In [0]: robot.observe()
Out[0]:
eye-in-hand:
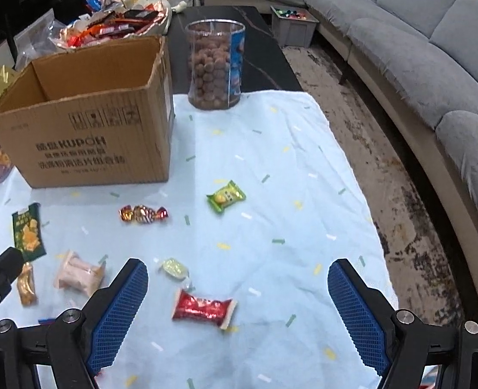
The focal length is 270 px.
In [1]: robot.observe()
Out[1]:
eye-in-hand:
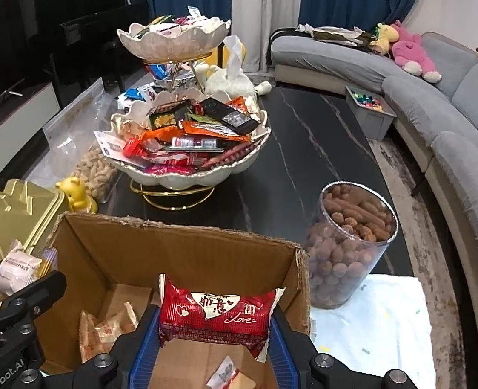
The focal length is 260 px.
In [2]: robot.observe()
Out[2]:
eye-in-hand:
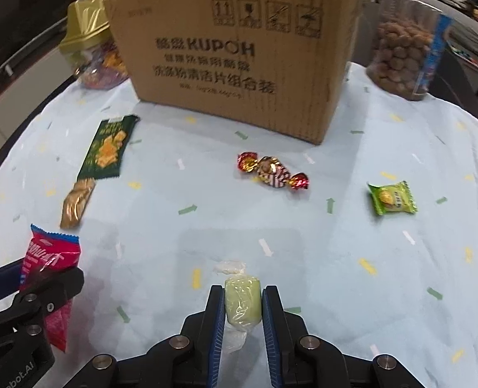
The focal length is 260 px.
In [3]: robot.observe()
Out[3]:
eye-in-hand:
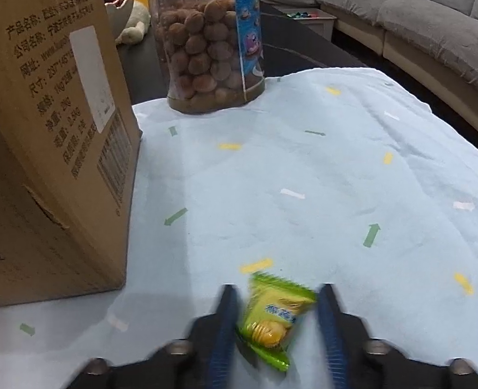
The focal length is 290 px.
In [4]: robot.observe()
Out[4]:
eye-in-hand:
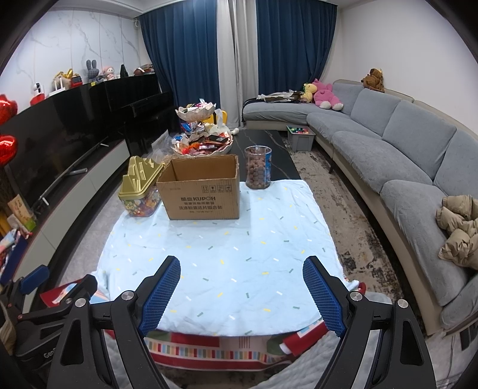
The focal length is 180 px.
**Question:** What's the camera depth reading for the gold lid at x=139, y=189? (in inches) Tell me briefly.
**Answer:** Estimated at 21.4 inches.

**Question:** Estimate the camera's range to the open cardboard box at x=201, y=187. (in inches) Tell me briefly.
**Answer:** I'd estimate 19.2 inches.

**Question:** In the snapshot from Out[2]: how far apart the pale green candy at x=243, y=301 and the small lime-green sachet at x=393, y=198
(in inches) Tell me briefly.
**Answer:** About 6.0 inches apart.

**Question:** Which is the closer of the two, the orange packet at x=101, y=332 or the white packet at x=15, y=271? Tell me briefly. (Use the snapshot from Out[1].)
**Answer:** The white packet sits closer.

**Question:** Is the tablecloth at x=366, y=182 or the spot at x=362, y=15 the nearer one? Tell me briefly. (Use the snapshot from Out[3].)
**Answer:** The tablecloth at x=366, y=182 is nearer.

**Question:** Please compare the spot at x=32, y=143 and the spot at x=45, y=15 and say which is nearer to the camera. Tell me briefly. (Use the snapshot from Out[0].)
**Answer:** Closer: the spot at x=32, y=143

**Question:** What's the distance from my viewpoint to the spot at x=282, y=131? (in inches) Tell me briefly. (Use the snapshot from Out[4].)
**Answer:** About 80.4 inches.

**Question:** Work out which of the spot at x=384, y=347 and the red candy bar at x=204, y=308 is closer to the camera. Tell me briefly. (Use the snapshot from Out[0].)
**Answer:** The spot at x=384, y=347 is nearer.

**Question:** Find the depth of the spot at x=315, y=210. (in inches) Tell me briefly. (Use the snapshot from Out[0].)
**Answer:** Depth: 13.0 inches.

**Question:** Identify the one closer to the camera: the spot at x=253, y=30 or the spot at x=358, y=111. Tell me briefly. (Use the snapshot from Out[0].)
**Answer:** The spot at x=253, y=30, I think.

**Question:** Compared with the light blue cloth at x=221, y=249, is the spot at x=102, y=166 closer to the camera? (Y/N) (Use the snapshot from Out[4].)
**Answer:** N

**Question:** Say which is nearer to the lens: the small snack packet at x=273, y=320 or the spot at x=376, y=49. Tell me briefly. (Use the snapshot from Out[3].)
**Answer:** Pretty sure it's the small snack packet at x=273, y=320.

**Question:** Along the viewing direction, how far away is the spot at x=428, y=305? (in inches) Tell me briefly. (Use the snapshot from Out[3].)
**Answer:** About 4.1 inches from the camera.

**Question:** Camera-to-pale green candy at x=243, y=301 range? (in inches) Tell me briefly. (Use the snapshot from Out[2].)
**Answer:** About 4.1 inches from the camera.

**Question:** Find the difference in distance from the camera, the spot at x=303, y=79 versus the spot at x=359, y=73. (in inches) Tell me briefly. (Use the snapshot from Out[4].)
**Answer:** The spot at x=303, y=79 is farther by 22.7 inches.

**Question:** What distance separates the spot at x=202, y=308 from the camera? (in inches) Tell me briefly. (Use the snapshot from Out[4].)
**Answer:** Somewhere near 14.0 inches.

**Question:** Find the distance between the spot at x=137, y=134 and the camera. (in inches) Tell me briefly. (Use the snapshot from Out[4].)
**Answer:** Somewhere near 71.5 inches.

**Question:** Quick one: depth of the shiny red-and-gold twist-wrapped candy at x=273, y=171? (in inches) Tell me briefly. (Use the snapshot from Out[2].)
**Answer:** 7.8 inches or so.

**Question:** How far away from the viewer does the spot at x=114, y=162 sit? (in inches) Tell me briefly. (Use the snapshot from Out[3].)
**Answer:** 6.3 inches or so.

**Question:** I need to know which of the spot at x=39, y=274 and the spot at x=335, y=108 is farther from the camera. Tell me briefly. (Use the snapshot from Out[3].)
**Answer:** The spot at x=335, y=108.

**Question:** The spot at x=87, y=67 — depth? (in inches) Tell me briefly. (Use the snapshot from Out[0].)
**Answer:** Depth: 12.6 inches.

